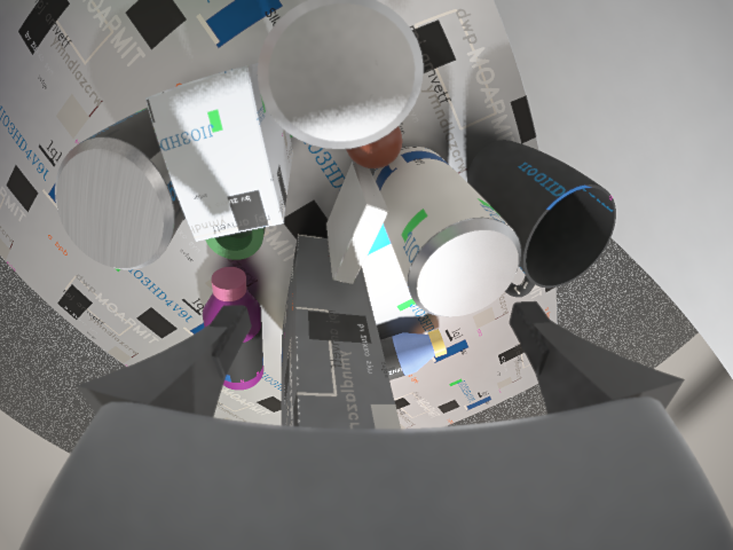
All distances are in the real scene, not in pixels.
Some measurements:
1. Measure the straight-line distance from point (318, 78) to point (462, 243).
9.8 cm.
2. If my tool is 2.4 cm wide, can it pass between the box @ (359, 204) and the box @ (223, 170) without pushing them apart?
Yes.
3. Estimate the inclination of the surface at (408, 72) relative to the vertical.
89°.
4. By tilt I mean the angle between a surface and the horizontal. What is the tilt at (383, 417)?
90°.
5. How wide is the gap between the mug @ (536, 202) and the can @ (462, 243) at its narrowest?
1.1 cm.
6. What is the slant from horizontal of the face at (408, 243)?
90°.
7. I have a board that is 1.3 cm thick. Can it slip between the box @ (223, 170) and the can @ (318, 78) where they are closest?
No.
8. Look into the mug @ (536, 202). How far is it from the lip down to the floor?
10.1 cm.
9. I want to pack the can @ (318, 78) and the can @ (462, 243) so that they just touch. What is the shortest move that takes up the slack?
5.7 cm.
